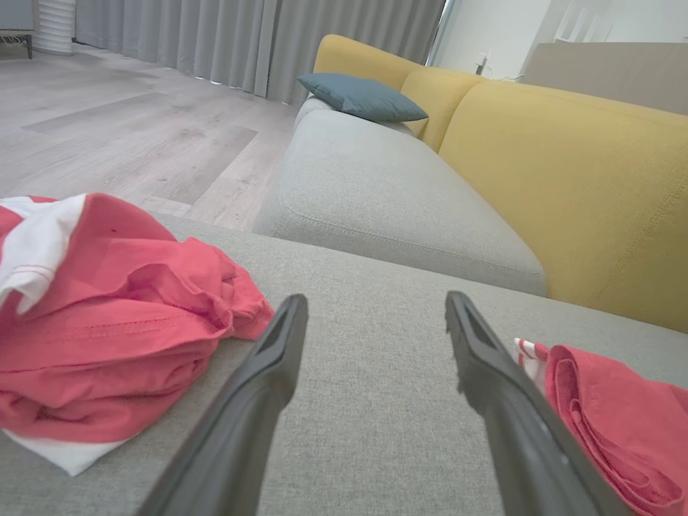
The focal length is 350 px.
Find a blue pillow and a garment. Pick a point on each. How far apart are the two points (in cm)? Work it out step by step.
Blue pillow: pixel (356, 95), depth ≈ 150.7 cm
Garment: pixel (67, 353), depth ≈ 14.8 cm
Offset across the image ≈ 80.8 cm
Depth offset = 150.7 − 14.8 = 135.9 cm
Total distance = √(offset across the image² + depth offset²) = √(80.8² + 135.9²) = 158.1 cm
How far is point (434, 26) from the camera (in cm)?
316.2
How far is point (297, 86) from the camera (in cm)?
328.6
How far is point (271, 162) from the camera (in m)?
1.751
